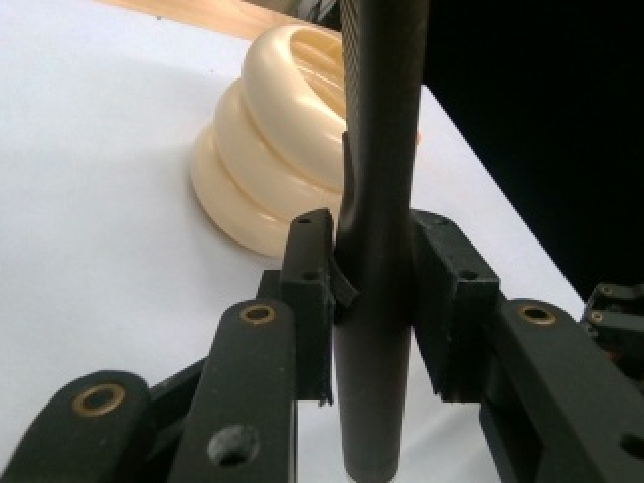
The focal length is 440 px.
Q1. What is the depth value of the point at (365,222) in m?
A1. 0.086 m

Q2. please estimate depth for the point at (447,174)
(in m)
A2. 0.483 m

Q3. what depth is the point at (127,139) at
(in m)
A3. 0.247 m

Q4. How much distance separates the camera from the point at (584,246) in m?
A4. 1.096 m

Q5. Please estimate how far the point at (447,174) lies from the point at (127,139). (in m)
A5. 0.344 m

